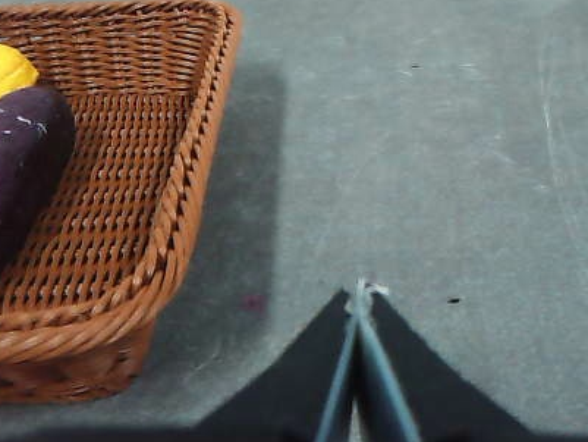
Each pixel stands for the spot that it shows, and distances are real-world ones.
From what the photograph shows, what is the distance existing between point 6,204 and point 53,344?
0.382 feet

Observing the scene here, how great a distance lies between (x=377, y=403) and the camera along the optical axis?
10.3 cm

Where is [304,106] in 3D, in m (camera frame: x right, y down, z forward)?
(0.007, -0.077, 0.442)

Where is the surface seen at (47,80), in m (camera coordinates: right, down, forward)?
(-0.157, -0.091, 0.440)

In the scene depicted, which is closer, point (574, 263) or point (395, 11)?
point (574, 263)

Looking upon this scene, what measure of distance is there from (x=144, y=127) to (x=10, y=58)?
0.267 feet

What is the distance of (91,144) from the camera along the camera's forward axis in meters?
0.398

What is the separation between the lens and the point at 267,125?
0.425 m

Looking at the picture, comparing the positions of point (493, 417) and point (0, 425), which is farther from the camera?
point (0, 425)

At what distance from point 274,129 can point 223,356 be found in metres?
0.180

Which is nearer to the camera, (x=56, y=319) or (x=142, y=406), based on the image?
(x=56, y=319)

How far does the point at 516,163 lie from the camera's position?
0.370 metres

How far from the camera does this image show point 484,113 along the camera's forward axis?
419 millimetres

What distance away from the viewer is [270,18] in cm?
56.8

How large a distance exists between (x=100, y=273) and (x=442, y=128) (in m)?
0.219

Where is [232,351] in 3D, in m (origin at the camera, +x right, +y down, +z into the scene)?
(-0.025, 0.053, 0.281)

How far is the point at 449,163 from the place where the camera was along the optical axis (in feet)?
1.232

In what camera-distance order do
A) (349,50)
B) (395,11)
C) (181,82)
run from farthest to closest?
1. (395,11)
2. (349,50)
3. (181,82)

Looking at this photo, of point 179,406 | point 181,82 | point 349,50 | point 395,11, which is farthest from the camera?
point 395,11

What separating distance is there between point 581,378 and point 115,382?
17.8 cm

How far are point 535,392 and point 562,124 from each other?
0.695ft

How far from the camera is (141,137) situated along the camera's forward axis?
1.313 ft

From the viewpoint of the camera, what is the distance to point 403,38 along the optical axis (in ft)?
1.709
